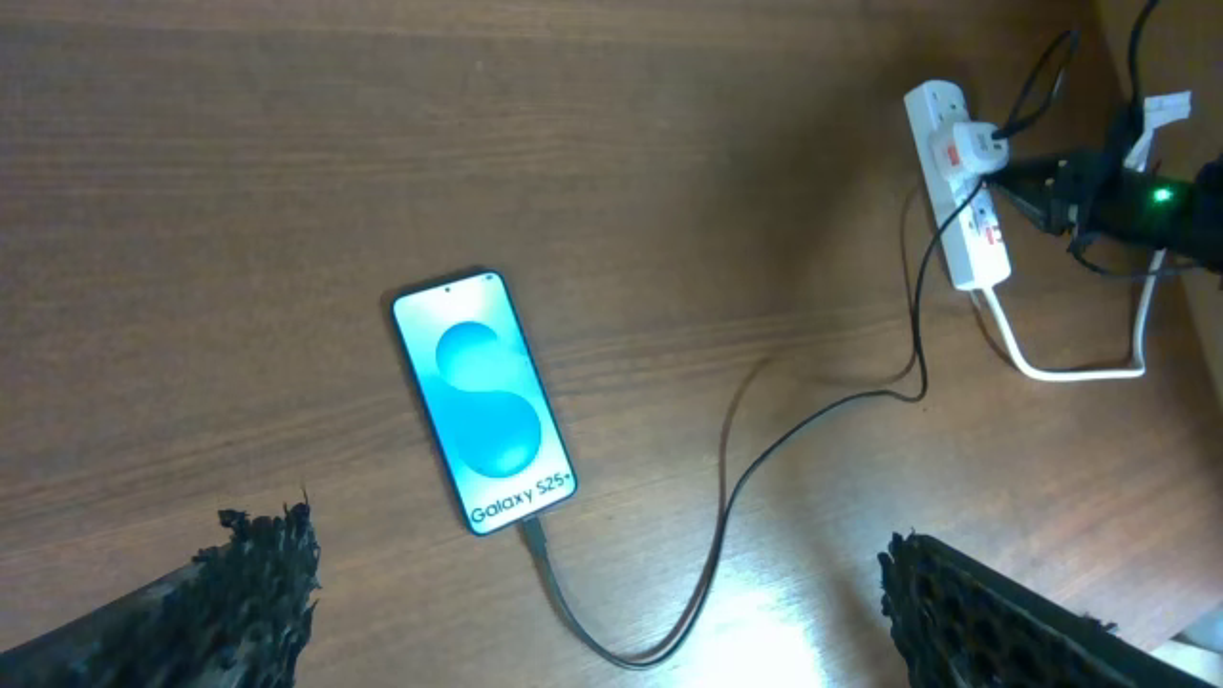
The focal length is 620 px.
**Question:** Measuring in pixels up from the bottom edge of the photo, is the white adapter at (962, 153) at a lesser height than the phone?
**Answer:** No

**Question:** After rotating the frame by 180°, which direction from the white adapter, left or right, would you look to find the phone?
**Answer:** Right

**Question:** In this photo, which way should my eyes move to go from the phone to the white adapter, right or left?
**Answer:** Right

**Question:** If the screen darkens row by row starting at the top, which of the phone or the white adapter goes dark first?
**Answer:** The white adapter

